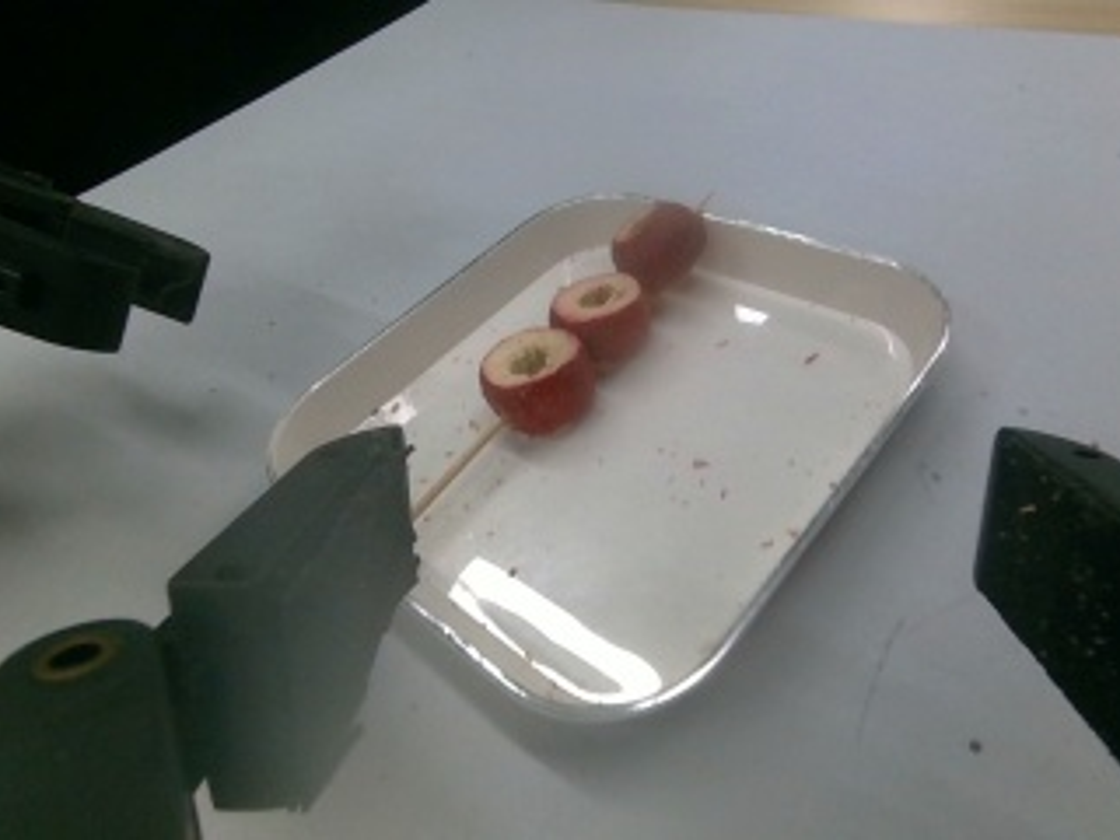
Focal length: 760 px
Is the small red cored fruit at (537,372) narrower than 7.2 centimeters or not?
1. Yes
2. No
1
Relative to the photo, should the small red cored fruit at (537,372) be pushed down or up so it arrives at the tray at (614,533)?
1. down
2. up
1
